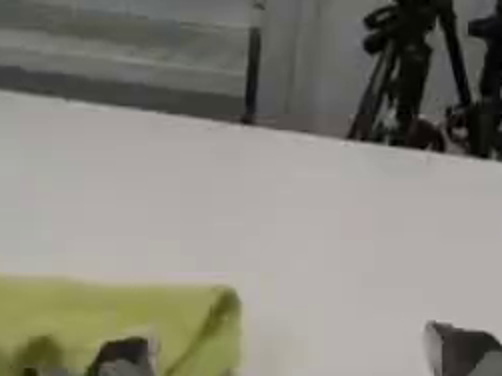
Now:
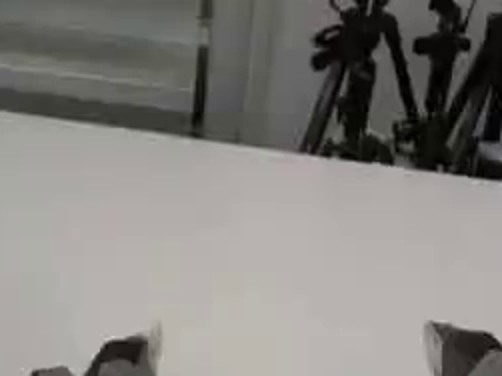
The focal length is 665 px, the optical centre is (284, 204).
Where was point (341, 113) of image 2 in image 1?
[392, 97]
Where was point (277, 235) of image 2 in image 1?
[344, 227]
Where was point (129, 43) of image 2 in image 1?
[178, 26]
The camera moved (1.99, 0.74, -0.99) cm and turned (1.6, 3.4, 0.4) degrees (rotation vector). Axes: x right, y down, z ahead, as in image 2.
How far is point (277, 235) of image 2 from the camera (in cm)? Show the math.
Match in image 1: (344, 227)
Lens distortion: small
With the camera's turn undone = (344, 227) rotated by (-1.6, -3.4, -0.4) degrees = (305, 245)
Disparity in x = 305 - 277 = 28 px
Pixels from centre = 305 - 284 = 21 px
Depth = (focal length × move right - pixels from centre × move ahead) / disparity = (665 × 1.99 - 21 × (-0.99)) / 28 = (1323.35 - (-20.79)) / 28 = 1344.14 / 28 = 48.0 cm
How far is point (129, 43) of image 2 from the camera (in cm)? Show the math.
Match in image 1: (178, 26)
Lens distortion: small
With the camera's turn undone = (178, 26) rotated by (-1.6, -3.4, -0.4) degrees = (137, 45)
Disparity in x = 137 - 129 = 8 px, too small to triangulate
Depth by eye ≈ 140.5 cm
